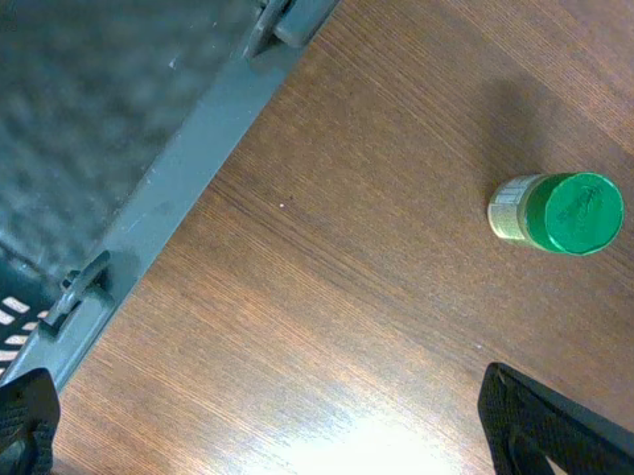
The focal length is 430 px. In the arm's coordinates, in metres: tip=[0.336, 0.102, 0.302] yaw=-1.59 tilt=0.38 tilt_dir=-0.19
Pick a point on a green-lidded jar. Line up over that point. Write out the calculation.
Green-lidded jar: at (554, 211)
Spot straight below the gripper: (248, 247)
Error right in the image ≈ 0.240 m
Error up in the image ≈ 0.038 m
Image right, in the arm's axes = (cos(yaw), sin(yaw)) = (cos(-1.59), sin(-1.59)) = (-0.019, -1.000)
Image up, in the arm's axes = (-sin(yaw), cos(yaw)) = (1.000, -0.019)
Move = error right × image right + error up × image up = 0.240 × (-0.019, -1.000) + 0.038 × (1.000, -0.019) = (0.033, -0.241) m
Target = tip + move = (0.336, 0.102) + (0.033, -0.241) = (0.369, -0.139) m
Distance to move = √(0.033² + (-0.241)²) = 0.243 m
Lined up before the move (within 0.02 m)? 0.243 ≥ 0.02, so no
